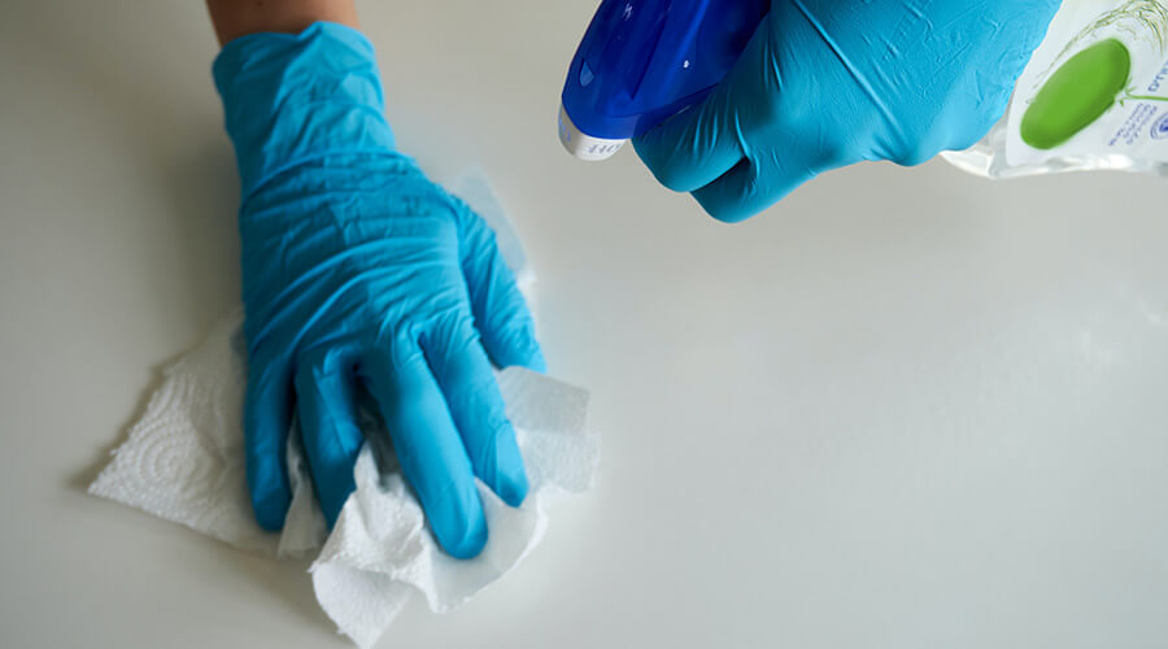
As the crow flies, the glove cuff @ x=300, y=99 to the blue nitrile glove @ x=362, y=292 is 10.1 cm.
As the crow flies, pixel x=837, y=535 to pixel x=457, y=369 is 15.9 cm.
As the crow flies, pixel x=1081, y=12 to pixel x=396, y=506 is 29.1 cm.
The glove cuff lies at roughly 43.1 cm from the camera.
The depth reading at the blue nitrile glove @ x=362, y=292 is 39.5 cm.
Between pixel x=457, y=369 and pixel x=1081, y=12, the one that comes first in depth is pixel x=1081, y=12.
